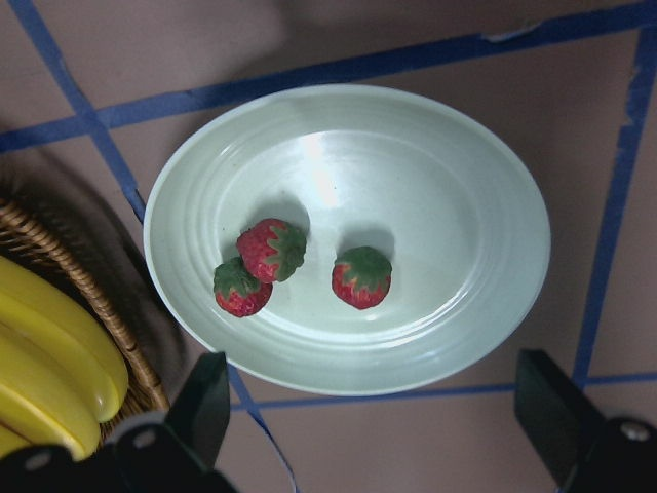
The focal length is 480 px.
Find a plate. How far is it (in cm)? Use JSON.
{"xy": [384, 168], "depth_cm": 21.7}
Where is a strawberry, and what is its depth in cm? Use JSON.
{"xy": [272, 247], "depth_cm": 22.4}
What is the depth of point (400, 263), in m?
0.256
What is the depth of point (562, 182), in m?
0.226
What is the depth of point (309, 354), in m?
0.300
